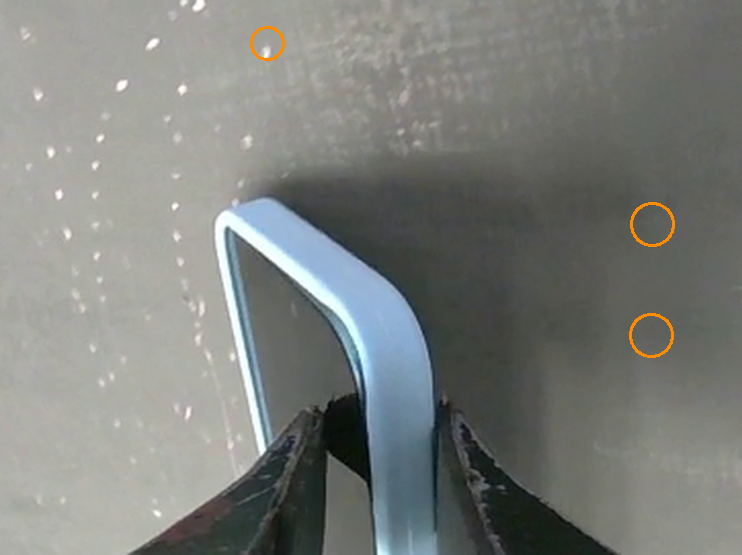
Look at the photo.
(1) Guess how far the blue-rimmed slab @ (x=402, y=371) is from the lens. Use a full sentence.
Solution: The camera's distance to the blue-rimmed slab @ (x=402, y=371) comes out to 13.5 centimeters.
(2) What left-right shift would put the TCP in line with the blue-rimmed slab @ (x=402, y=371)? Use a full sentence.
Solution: To be in line with the blue-rimmed slab @ (x=402, y=371), the fingertips should slide 0.4 centimeters right.
